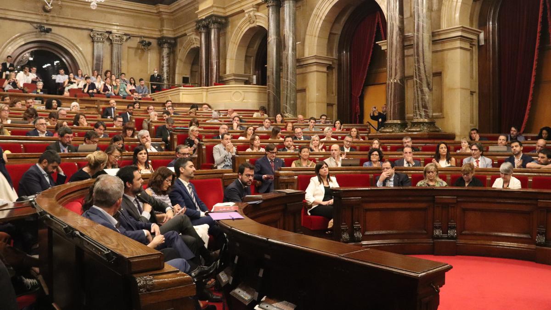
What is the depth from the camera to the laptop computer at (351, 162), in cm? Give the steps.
Edges: (341, 162), (360, 162)
Real size across the line of sight ≈ 23.7 cm
Size in pixels = 360 − 341 = 19 px
Focal length ≈ 470 px
Depth = focal length × real size ÷ size in pixels = 470 × 23.7 ÷ 19 = 586.3 cm
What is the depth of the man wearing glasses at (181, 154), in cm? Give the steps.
Edges: (167, 166), (191, 151)
Real size across the line of sight ≈ 31.5 cm
Size in pixels = √((191 − 167)² + (166 − 151)²) = 28 px
Depth = focal length × real size ÷ size in pixels = 470 × 31.5 ÷ 28 = 528.8 cm
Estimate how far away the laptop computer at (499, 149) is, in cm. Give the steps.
Edges: (488, 149), (507, 149)
Real size across the line of sight ≈ 29.1 cm
Size in pixels = 507 − 488 = 19 px
Depth = focal length × real size ÷ size in pixels = 470 × 29.1 ÷ 19 = 719.8 cm
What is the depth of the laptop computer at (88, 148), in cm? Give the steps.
Edges: (77, 148), (97, 148)
Real size across the line of sight ≈ 22.8 cm
Size in pixels = 97 − 77 = 20 px
Depth = focal length × real size ÷ size in pixels = 470 × 22.8 ÷ 20 = 535.8 cm
